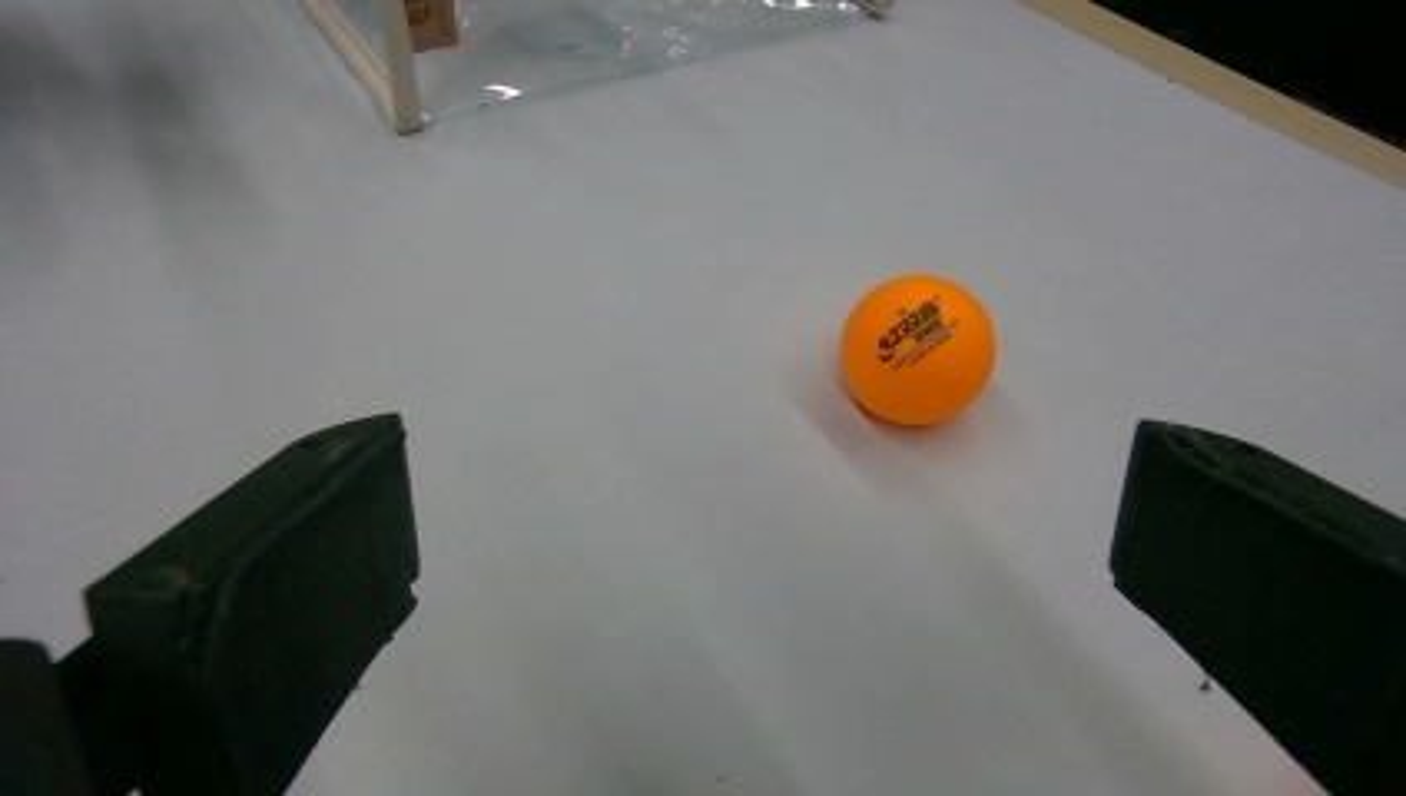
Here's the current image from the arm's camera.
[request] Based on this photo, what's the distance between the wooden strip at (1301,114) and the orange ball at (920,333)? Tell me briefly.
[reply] Around 0.353 m.
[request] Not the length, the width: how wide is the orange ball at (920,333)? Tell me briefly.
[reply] Around 0.038 m across.
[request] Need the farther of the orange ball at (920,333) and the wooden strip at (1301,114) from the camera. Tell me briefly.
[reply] That's the wooden strip.
